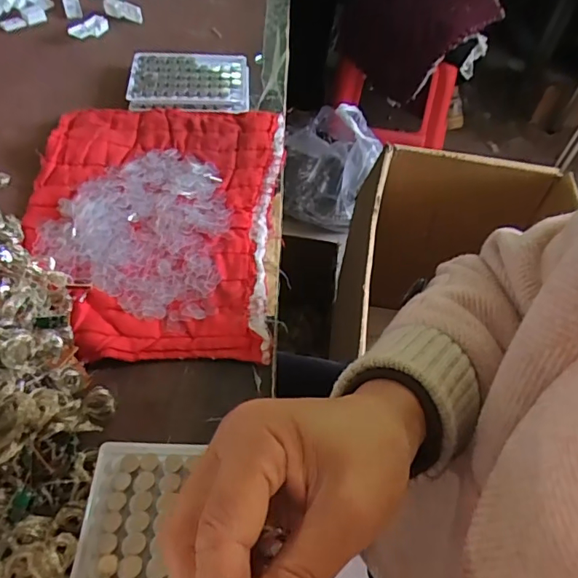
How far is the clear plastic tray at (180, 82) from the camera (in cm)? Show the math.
Endpoints: (128, 80), (249, 84)
Actual size ≈ 13.7 cm
Size in the image = √((249 - 128)² + (84 - 80)²) = 121 px
Focal length ≈ 510 px
Distance = focal length · actual size / size in the image = 510 · 13.7 / 121 = 57.7 cm
